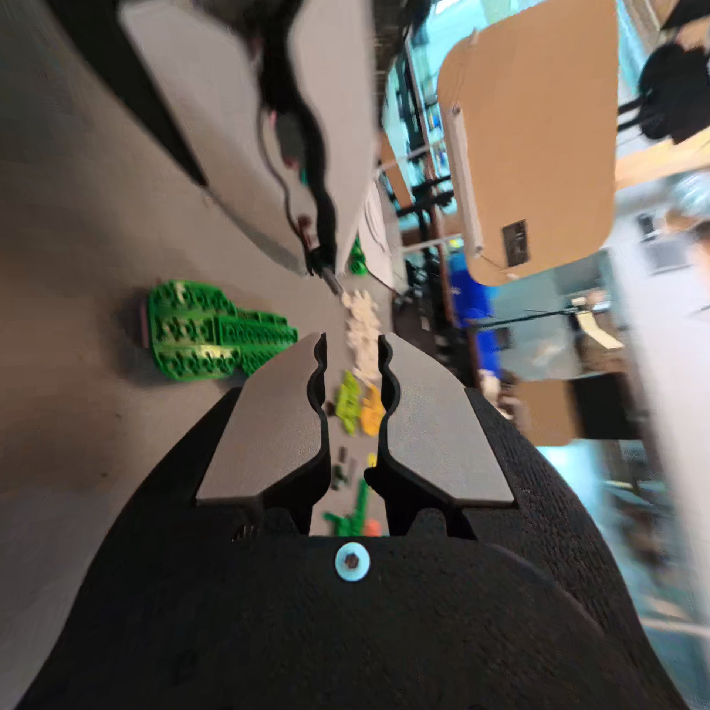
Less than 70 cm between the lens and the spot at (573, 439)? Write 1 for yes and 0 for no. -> 0
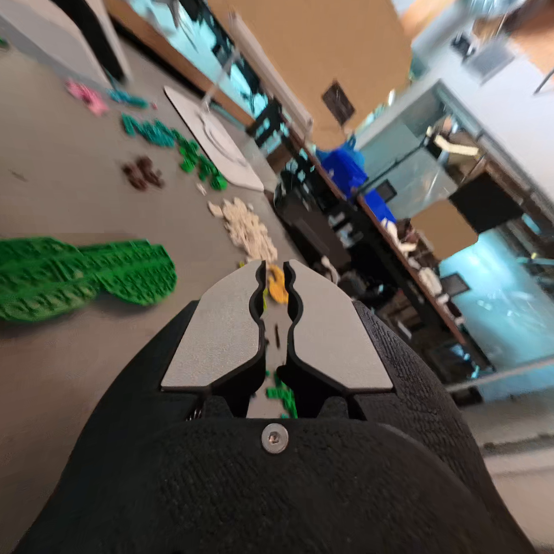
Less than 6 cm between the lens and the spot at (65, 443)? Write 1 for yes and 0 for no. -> 0
